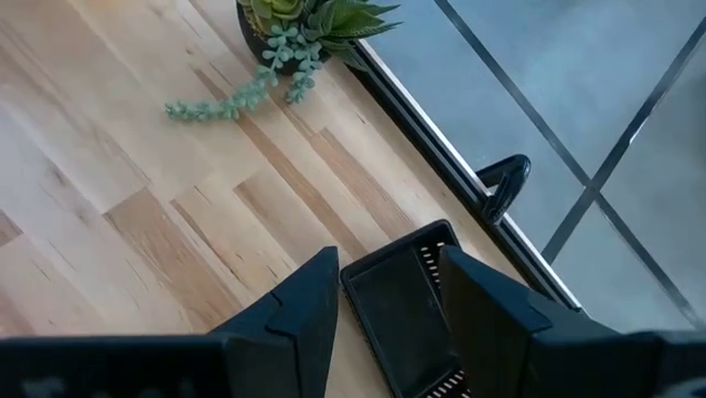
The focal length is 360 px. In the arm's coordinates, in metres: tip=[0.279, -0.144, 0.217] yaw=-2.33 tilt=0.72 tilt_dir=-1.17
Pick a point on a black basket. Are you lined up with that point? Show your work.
Black basket: pixel (403, 310)
Where the gripper would land if lowered straight down: (283, 291)
Offset right in the image ≈ 0.118 m
Offset up in the image ≈ -0.016 m
Image right, in the arm's axes = (cos(yaw), sin(yaw)) = (cos(-2.33), sin(-2.33)) = (-0.688, -0.725)
Image up, in the arm's axes = (-sin(yaw), cos(yaw)) = (0.725, -0.688)
Move = offset right · image right + offset up · image up = 0.118 · (-0.688, -0.725) + (-0.016) · (0.725, -0.688) = (-0.093, -0.075) m
Target = tip + move = (0.279, -0.144) + (-0.093, -0.075) = (0.186, -0.219) m
Length of the move = √((-0.093)² + (-0.075)²) = 0.119 m
Lined up (within 0.02 m)? 0.119 ≥ 0.02, so no
